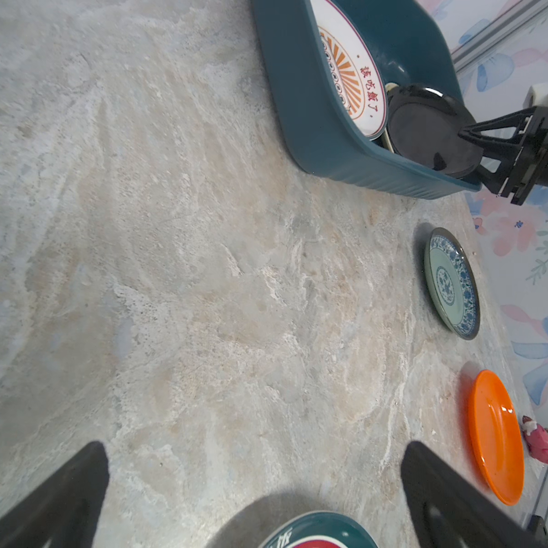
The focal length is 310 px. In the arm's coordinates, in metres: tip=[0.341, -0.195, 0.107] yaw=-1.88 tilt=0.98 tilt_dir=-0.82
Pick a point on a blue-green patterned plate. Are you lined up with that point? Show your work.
Blue-green patterned plate: pixel (318, 529)
Going straight down, the gripper lands at: (157, 429)
Offset right in the image ≈ 0.106 m
Offset up in the image ≈ -0.060 m
Image right, in the arm's axes = (cos(yaw), sin(yaw)) = (cos(-1.88), sin(-1.88)) = (-0.304, -0.953)
Image up, in the arm's axes = (-sin(yaw), cos(yaw)) = (0.953, -0.304)
Move = offset right × image right + offset up × image up = 0.106 × (-0.304, -0.953) + (-0.060) × (0.953, -0.304) = (-0.089, -0.083) m
New position = tip + move = (0.341, -0.195) + (-0.089, -0.083) = (0.252, -0.278) m
Distance to move = √((-0.089)² + (-0.083)²) = 0.122 m
Lined up (within 0.02 m)? 0.122 ≥ 0.02, so no
